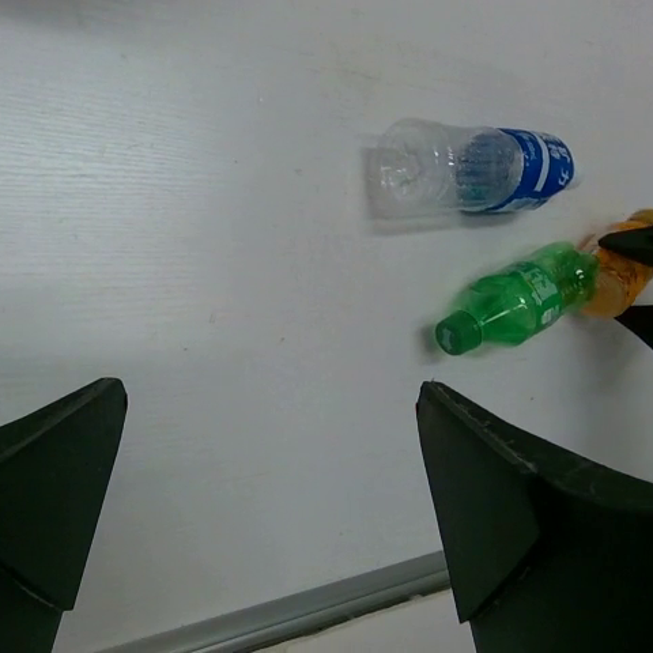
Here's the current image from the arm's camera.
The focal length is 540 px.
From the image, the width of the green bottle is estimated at 0.054 m.
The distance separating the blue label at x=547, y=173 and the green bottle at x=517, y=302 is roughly 0.101 m.
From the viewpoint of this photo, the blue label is 0.404 m away.
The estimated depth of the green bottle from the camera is 0.404 m.
